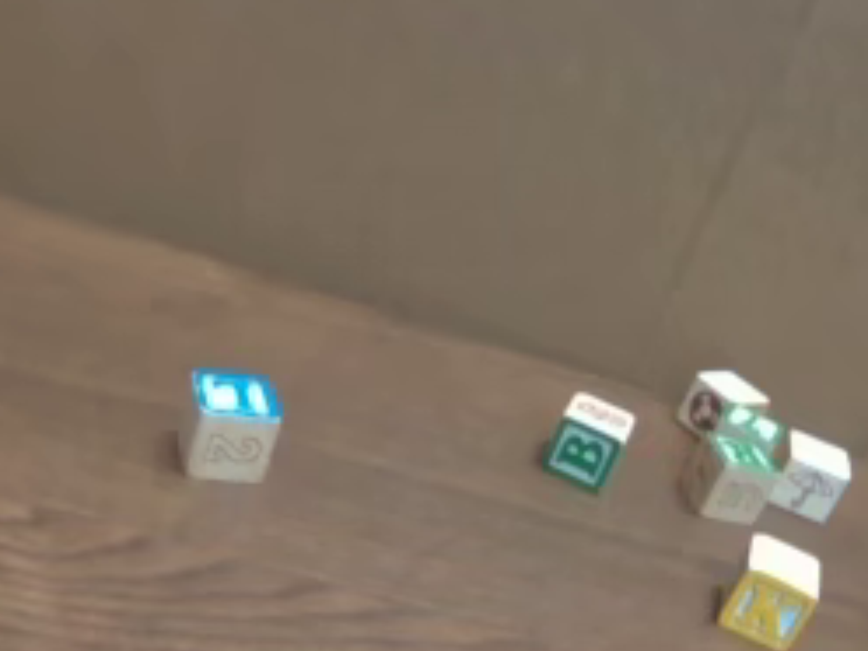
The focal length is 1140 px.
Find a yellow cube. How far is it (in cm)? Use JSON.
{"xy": [775, 593], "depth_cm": 44.5}
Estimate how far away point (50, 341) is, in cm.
48.1
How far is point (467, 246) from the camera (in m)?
0.611
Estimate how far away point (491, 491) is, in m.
0.488
